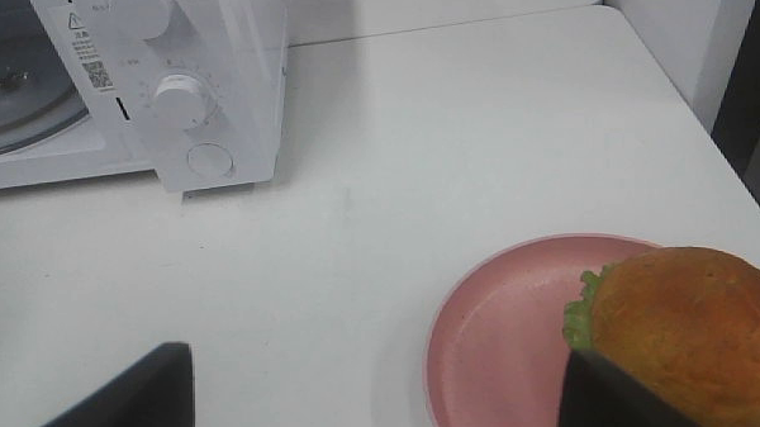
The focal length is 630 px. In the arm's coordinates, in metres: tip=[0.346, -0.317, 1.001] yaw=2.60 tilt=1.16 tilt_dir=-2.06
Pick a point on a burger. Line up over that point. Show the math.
Burger: at (693, 333)
Where the gripper would land: below the image
Gap right in the image ≈ 0.122 m
Gap up in the image ≈ 0.096 m
Image right, in the arm's axes = (cos(yaw), sin(yaw)) = (cos(2.60), sin(2.60)) = (-0.857, 0.516)
Image up, in the arm's axes = (-sin(yaw), cos(yaw)) = (-0.516, -0.857)
Move = gap right × image right + gap up × image up = 0.122 × (-0.857, 0.516) + 0.096 × (-0.516, -0.857) = (-0.154, -0.019) m
New position = tip + move = (0.346, -0.317) + (-0.154, -0.019) = (0.192, -0.336) m
Distance to move = √((-0.154)² + (-0.019)²) = 0.155 m
Already lined up (within 0.02 m)? 0.155 ≥ 0.02, so no
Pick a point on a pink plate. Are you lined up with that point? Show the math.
Pink plate: at (500, 376)
Where the gripper would land: below the image
Gap right in the image ≈ 0.052 m
Gap up in the image ≈ 0.144 m
Image right, in the arm's axes = (cos(yaw), sin(yaw)) = (cos(2.60), sin(2.60)) = (-0.857, 0.516)
Image up, in the arm's axes = (-sin(yaw), cos(yaw)) = (-0.516, -0.857)
Move = gap right × image right + gap up × image up = 0.052 × (-0.857, 0.516) + 0.144 × (-0.516, -0.857) = (-0.119, -0.097) m
New position = tip + move = (0.346, -0.317) + (-0.119, -0.097) = (0.227, -0.414) m
Distance to move = √((-0.119)² + (-0.097)²) = 0.154 m
Lined up (within 0.02 m)? 0.154 ≥ 0.02, so no
